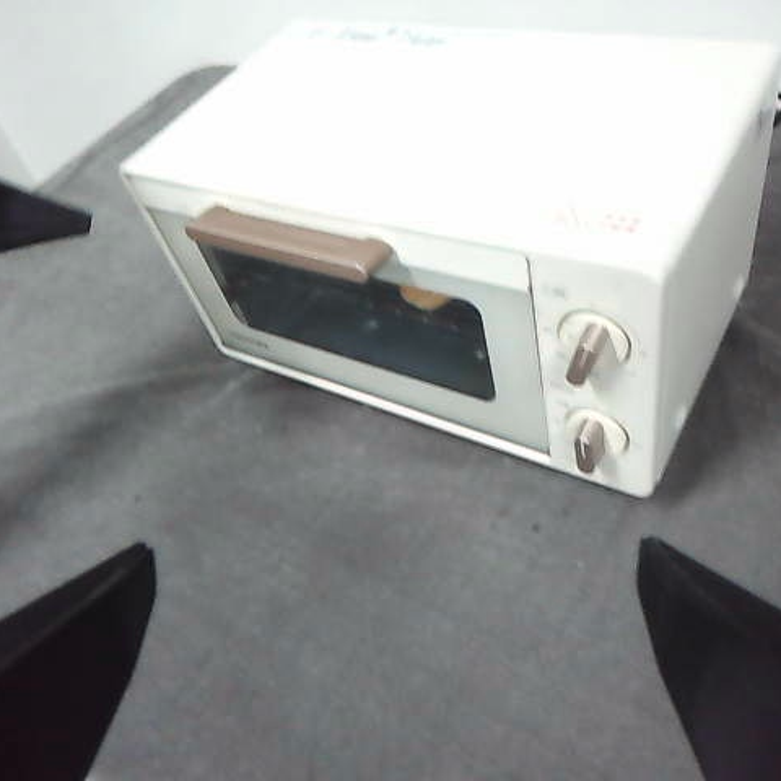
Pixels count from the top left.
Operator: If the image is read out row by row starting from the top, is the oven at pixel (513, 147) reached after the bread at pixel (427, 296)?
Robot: No
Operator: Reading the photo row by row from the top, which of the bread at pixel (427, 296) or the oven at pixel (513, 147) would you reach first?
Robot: The oven
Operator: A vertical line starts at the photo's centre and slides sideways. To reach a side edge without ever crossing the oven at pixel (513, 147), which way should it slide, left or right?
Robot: Left
